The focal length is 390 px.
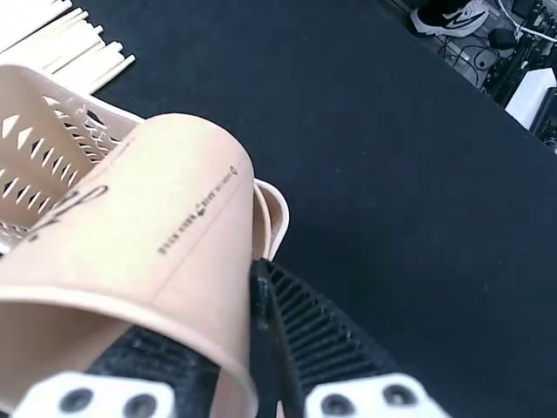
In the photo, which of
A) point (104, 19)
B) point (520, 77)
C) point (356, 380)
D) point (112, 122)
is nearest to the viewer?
point (356, 380)

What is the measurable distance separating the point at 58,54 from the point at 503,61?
1403 millimetres

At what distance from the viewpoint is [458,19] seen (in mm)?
1301

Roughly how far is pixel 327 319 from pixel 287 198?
0.267 meters

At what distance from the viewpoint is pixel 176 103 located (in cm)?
35.5

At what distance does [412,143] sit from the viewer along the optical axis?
401 millimetres

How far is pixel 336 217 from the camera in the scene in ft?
1.226

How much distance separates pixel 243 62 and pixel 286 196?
13.5 cm

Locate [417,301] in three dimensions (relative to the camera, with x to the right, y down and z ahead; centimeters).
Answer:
(13.6, 9.3, 37.6)

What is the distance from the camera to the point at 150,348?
89 mm

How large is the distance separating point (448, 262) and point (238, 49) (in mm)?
290

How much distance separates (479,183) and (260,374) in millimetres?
288

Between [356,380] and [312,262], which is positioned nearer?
[356,380]

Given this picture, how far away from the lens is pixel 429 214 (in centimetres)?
39.3

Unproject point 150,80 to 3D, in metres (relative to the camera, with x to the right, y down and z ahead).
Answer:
(-0.109, -0.110, 0.353)

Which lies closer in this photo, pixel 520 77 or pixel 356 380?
pixel 356 380

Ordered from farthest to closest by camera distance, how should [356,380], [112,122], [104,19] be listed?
[104,19] > [112,122] > [356,380]

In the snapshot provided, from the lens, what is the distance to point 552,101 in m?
1.111

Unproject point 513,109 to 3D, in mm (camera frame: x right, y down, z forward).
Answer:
(698, -277, 1157)

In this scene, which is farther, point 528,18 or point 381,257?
point 528,18

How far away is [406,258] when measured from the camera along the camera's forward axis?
381 millimetres

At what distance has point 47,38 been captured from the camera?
0.332 metres

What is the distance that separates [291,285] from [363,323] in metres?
0.270
